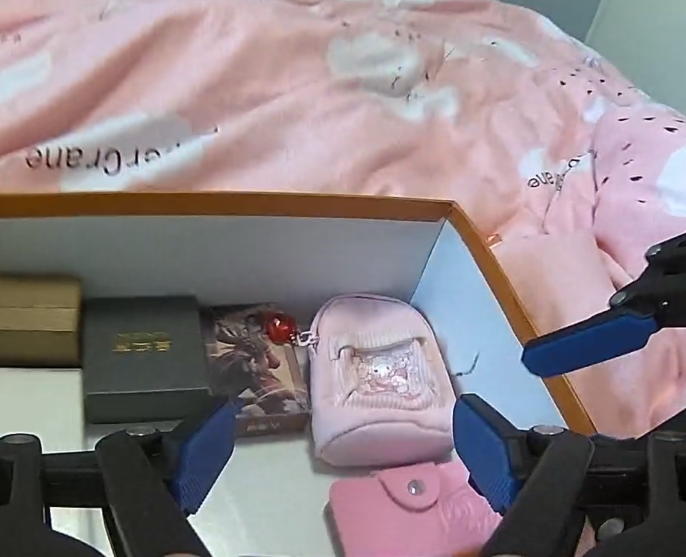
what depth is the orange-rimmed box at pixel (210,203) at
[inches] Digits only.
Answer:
11.2
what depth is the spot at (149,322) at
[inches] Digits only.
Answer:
11.9
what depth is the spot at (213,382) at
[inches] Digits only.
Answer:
11.6
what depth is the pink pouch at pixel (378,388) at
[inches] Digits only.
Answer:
12.3
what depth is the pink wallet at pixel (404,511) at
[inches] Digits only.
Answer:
10.3
